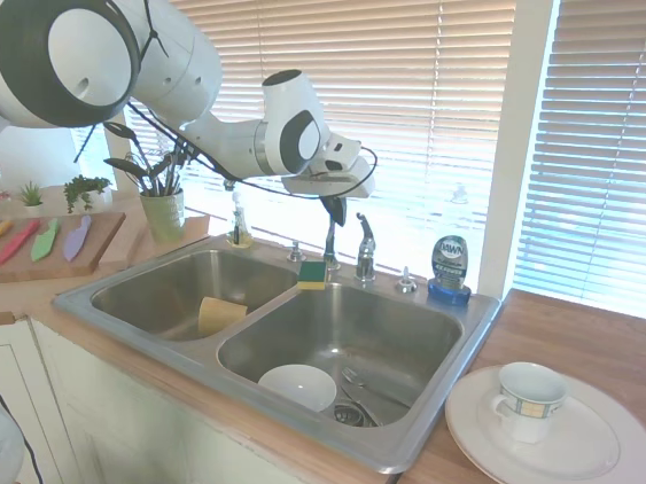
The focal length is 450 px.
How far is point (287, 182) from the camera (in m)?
0.925
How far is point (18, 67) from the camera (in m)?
0.325
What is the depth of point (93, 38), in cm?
34.3
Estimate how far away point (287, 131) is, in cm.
68.8
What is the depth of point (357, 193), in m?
0.847
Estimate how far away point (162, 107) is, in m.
0.520
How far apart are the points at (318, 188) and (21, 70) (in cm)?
60.7
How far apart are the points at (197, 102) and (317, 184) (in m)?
0.384
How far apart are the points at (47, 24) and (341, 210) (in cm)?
65.6
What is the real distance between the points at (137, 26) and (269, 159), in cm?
29.4
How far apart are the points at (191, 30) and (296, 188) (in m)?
0.449
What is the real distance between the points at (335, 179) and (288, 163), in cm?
16.9
